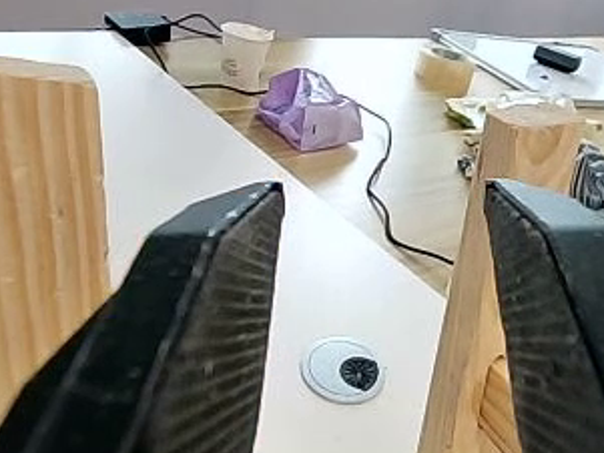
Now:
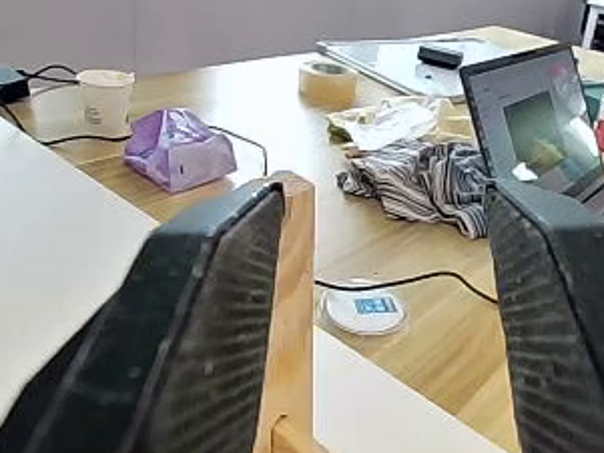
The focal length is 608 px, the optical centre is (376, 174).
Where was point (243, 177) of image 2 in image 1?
[367, 147]
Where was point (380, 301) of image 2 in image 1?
hidden
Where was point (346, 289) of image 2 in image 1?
hidden
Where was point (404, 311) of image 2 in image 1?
hidden
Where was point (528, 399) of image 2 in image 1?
on the gripper
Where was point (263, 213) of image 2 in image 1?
on the gripper
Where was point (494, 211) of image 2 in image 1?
on the gripper
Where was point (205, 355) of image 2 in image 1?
on the gripper
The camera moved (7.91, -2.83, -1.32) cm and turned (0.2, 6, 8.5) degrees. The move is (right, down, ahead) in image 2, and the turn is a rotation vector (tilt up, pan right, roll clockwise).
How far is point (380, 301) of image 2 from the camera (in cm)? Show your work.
In image 1: hidden, so can't triangulate
Depth by eye ≈ 60.7 cm
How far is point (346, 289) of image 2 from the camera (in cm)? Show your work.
In image 1: hidden, so can't triangulate
Depth by eye ≈ 61.9 cm
